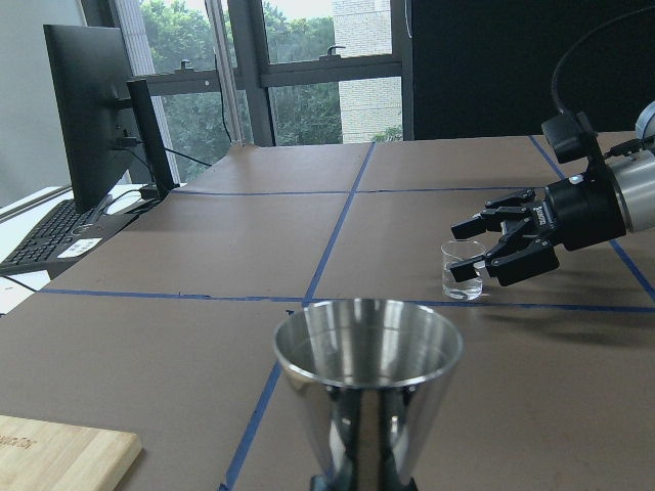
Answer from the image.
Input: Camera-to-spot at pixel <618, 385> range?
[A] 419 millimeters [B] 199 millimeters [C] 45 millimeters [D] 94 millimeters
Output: A
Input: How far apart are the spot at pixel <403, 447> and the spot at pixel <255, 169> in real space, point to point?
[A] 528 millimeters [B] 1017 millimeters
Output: B
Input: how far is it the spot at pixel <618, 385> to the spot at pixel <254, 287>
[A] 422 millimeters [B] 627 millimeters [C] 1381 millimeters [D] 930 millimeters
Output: A
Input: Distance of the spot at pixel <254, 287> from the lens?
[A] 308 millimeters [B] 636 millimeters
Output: B
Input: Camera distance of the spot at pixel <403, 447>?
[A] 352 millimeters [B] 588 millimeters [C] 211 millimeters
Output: C
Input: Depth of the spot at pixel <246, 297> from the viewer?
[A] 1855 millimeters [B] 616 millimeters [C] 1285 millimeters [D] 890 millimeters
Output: B
